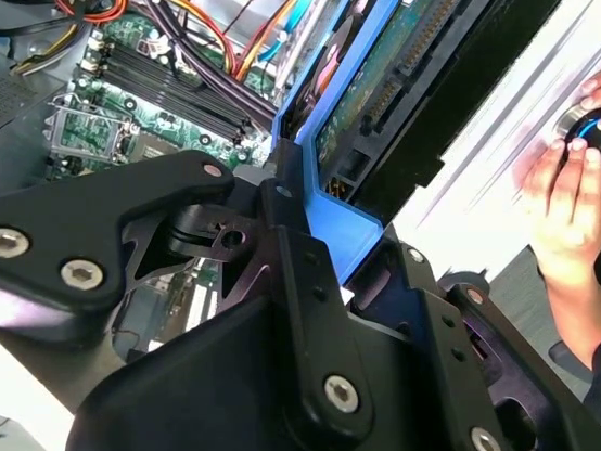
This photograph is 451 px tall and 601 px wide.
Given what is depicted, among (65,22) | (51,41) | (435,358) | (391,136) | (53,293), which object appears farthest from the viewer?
(51,41)

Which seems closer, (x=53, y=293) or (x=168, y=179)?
(x=53, y=293)

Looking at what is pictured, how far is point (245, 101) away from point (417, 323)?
26.3 cm

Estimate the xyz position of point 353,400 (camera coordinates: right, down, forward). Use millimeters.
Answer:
(8, 26, 66)

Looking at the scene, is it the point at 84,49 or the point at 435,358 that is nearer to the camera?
the point at 435,358

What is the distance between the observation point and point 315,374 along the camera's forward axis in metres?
0.066

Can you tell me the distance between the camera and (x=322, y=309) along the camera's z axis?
79mm

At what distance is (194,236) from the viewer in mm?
107

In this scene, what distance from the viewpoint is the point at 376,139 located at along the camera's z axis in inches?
4.64

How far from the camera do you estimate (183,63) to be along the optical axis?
0.347 metres

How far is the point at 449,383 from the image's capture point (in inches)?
3.06

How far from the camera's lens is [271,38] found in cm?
31.3

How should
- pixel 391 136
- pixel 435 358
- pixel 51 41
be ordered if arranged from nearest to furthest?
pixel 435 358 < pixel 391 136 < pixel 51 41

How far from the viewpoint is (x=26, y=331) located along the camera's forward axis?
0.207 ft

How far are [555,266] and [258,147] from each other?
1.172ft

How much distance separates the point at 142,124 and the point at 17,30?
11.8cm

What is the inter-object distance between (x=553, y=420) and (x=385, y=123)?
0.078 metres

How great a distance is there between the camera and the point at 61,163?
41.4cm

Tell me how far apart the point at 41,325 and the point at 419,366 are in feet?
0.222

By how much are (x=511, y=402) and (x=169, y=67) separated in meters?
0.356

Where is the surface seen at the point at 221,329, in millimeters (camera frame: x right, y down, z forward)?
(-14, 18, 74)

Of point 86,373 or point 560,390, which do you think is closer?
point 86,373

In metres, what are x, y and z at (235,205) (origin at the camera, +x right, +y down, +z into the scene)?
(-0.016, -0.005, 0.109)
